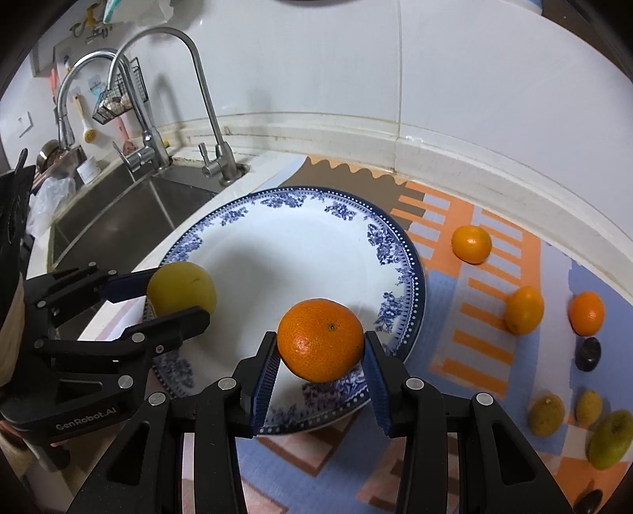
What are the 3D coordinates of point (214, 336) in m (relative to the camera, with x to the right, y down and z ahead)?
(-0.072, 0.044, 0.151)

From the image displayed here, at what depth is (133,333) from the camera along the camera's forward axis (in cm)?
9.0

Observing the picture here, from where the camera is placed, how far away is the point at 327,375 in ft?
0.331

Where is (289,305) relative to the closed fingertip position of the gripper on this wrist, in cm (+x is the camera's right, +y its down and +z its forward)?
(-2.2, -1.4, 3.3)

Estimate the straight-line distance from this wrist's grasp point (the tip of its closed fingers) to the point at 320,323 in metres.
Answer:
0.029

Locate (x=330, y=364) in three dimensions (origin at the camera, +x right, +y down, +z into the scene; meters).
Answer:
(0.004, 0.040, 0.099)

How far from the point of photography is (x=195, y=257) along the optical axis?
19.6 cm

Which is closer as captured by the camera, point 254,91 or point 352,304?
point 352,304

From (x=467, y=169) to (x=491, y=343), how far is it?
185 millimetres

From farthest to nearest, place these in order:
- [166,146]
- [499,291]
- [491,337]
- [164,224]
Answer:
[166,146] → [164,224] → [499,291] → [491,337]

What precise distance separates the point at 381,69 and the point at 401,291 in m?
0.237

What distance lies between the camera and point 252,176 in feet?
0.972

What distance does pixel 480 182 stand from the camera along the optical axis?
0.697 ft

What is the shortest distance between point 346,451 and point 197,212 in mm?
281

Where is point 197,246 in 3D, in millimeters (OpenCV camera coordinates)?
(-113, -23, 204)

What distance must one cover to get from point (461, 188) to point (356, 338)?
22.8 centimetres

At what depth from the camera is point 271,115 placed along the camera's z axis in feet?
1.028

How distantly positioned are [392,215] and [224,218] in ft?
0.531

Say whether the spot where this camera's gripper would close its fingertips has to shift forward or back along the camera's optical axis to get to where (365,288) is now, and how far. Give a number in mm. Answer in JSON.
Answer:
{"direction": "forward", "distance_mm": 34}

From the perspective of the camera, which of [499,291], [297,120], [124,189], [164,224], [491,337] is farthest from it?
[124,189]

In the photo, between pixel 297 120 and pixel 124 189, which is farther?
pixel 124 189

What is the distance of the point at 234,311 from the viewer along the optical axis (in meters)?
0.163

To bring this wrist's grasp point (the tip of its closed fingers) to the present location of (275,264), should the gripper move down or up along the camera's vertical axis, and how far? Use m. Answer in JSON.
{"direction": "up", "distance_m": 0.042}

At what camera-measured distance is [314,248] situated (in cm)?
19.3

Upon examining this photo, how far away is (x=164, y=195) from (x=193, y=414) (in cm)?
40.1

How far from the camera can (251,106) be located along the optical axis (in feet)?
1.038

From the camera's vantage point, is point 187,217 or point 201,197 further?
point 201,197
